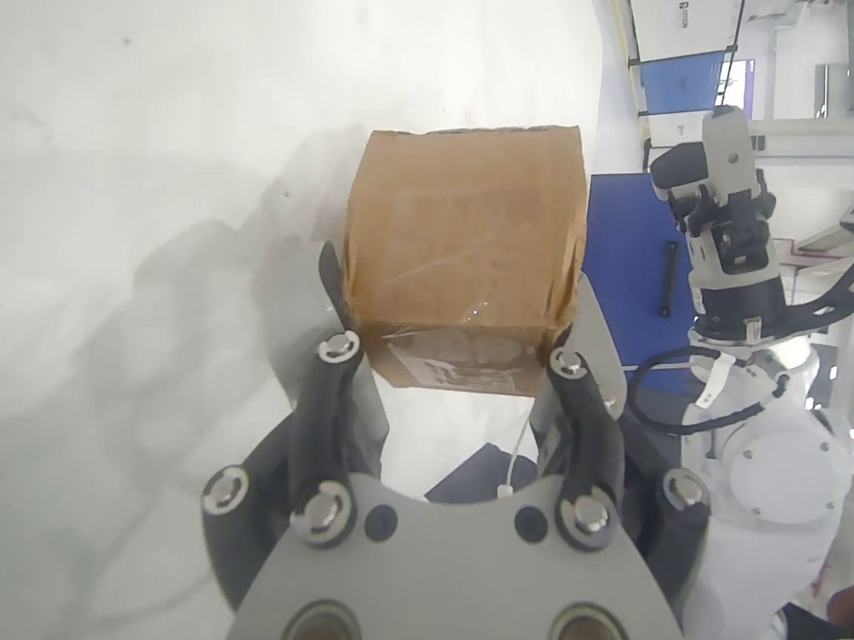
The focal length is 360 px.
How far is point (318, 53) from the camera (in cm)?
14.9
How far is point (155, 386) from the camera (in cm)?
11.1
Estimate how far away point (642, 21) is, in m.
3.656
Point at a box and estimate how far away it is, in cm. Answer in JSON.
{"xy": [465, 231], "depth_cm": 11.0}
